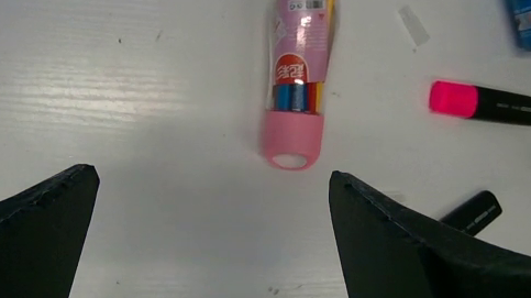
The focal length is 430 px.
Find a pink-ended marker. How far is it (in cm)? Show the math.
Pixel: (461, 100)
Opposite edges: (485, 120), (490, 89)
Span in the image = sqrt((490 - 485)^2 + (120 - 89)^2) = 31 px
True span ≈ 2.5 cm
Depth = focal length * true span / span in the image = 430 * 2.5 / 31 = 34.7 cm
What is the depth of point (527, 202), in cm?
37.1
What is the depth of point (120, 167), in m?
0.31
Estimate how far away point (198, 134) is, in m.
0.32
